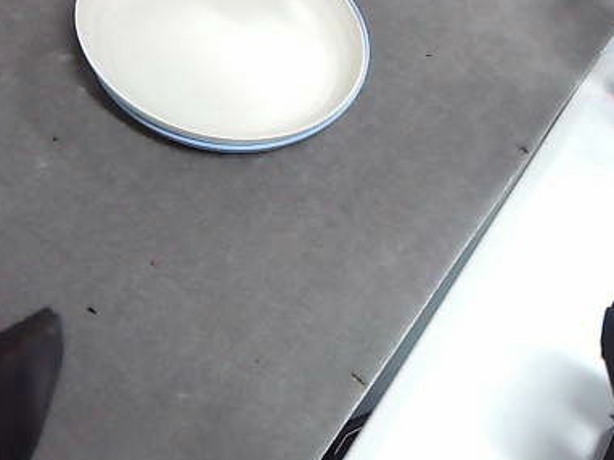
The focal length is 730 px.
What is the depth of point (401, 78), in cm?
56.5
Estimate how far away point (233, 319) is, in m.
0.433
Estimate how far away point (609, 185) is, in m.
0.539
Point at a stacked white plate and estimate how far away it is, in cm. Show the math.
Location: (212, 29)
Endpoints: (77, 39), (368, 39)
Size in the image = 368 − 77 = 291 px
Real size ≈ 20.5 cm
Distance from the camera = focal length × real size / size in the image = 730 × 20.5 / 291 = 51.4 cm
